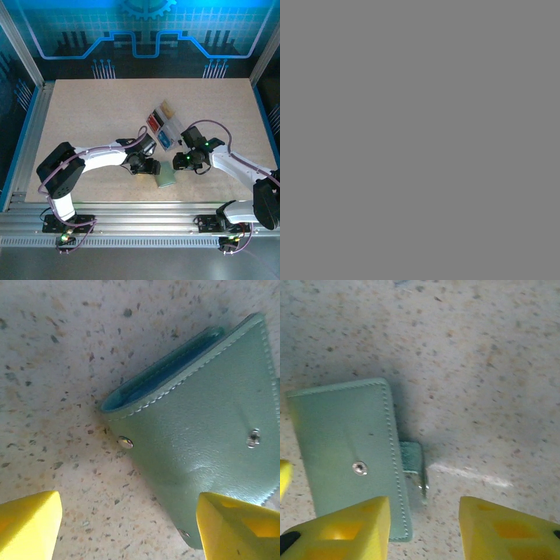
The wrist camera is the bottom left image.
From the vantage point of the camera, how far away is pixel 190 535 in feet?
0.417

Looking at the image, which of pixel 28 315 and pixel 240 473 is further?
pixel 240 473

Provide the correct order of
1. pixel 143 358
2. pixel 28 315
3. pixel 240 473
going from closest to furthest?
pixel 28 315, pixel 143 358, pixel 240 473

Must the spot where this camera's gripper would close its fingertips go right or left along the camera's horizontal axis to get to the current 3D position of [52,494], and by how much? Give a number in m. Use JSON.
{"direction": "left", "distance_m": 0.028}

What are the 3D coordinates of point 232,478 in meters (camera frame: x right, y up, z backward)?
(0.047, -0.030, -0.119)

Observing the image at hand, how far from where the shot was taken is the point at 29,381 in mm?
82

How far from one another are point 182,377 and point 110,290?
43 mm

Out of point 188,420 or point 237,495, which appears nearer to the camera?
point 188,420

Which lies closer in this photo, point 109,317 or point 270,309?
point 109,317

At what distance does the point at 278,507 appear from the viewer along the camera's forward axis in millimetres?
199

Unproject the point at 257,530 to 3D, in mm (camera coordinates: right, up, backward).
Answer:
(36, -34, -72)

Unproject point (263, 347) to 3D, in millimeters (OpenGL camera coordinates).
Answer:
(54, 32, -103)

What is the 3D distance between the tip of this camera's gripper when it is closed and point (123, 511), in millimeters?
35

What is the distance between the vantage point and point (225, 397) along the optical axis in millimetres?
99

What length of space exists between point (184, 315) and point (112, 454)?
0.071 m

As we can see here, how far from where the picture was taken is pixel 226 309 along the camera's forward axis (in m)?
0.111

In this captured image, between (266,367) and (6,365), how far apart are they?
0.109 metres

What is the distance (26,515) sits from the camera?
67mm

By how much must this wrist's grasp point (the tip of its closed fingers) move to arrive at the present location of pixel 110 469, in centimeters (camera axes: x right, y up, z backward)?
(-1.0, 1.0, -1.8)

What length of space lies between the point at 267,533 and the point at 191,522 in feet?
0.177

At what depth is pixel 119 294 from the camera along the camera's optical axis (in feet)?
0.285

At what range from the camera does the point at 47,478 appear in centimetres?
9.8

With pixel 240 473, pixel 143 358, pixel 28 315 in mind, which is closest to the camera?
pixel 28 315

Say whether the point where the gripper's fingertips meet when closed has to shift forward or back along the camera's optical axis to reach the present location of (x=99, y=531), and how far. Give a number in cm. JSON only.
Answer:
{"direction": "forward", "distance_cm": 2.8}

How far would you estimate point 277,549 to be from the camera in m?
0.057

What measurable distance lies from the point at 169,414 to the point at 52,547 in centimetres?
6.8

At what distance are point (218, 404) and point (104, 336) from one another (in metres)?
0.055
